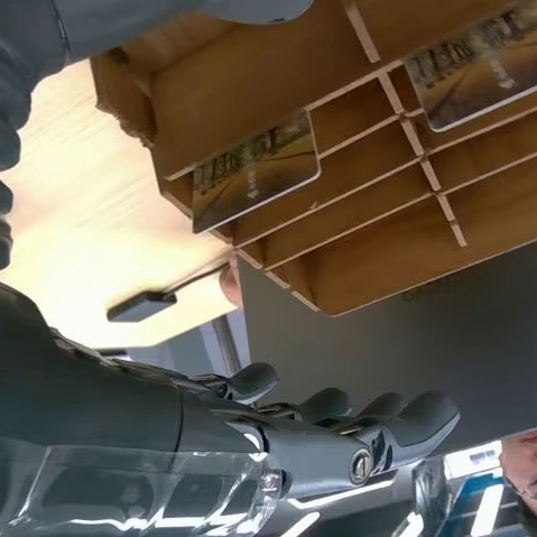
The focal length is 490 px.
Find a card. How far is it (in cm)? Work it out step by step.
Position in the image: (268, 165)
Edges: (192, 203), (314, 142)
Apparent size = √((314 - 192)² + (203 - 142)²) = 136 px
Actual size ≈ 5.6 cm
Distance from the camera = focal length · actual size / apparent size = 490 · 5.6 / 136 = 20.2 cm
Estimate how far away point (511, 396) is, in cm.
34.1
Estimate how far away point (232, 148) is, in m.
0.206
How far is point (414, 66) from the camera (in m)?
0.183
